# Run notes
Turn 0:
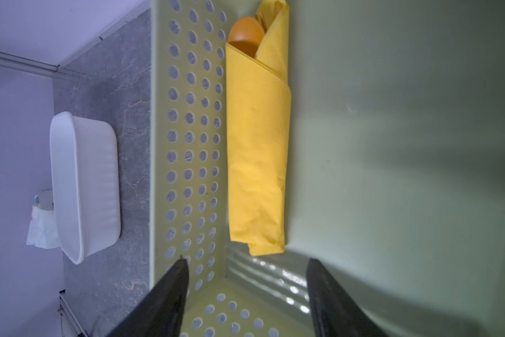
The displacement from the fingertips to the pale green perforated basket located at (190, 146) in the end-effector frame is 4.7 centimetres to the left, 2.6 centimetres up and 9.0 centimetres forward.
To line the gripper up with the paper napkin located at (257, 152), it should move 1.1 centimetres to the right and 2.4 centimetres up.
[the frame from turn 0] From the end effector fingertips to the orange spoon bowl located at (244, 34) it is 16.4 centimetres.
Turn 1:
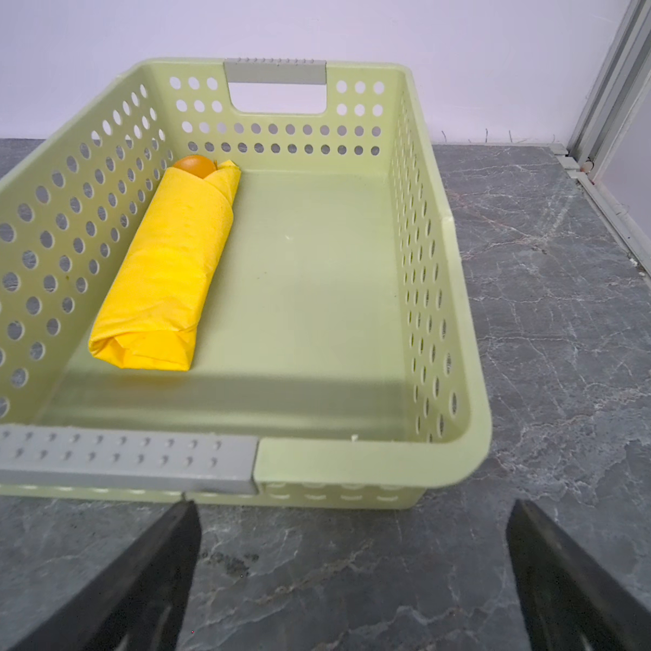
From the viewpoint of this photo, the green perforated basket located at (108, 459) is 9.5 centimetres away.
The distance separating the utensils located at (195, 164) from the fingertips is 28.5 centimetres.
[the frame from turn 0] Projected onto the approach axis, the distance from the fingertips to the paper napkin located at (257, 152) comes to 8.2 centimetres.
